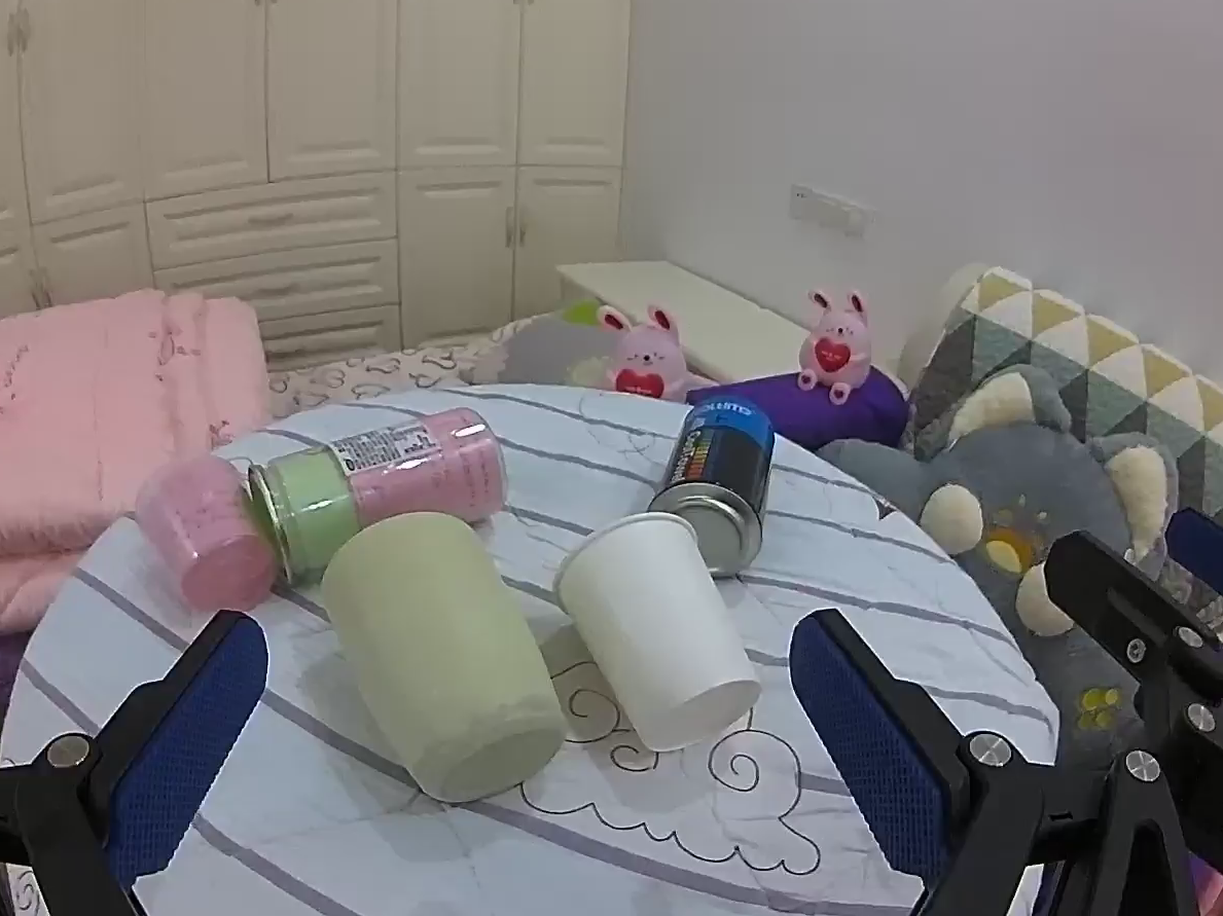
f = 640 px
Question: Camera-to-pale green cup at pixel <443, 654> range? No need to be exact. Write numbers in words.
Answer: twenty-two centimetres

Question: teleop here, will the white paper cup at pixel <643, 602> fit between the pads at 2 centimetres open? Answer yes or no.
Answer: no

Question: how far away is the white paper cup at pixel <643, 602> from the camera in this shot
No need to be exact. Write numbers in words.
Answer: twenty-five centimetres

